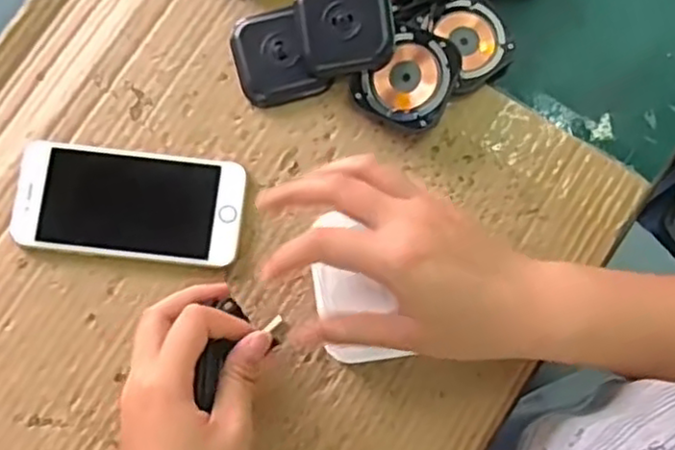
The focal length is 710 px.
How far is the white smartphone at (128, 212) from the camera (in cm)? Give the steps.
Edge pixels: (15, 192), (242, 218)
Physical size across the line of sight ~ 13.9 cm
Size in pixels = sqrt((242 - 15)**2 + (218 - 192)**2) = 228 px
Distance = focal length * physical size / size in pixels = 710 * 13.9 / 228 = 43.3 cm
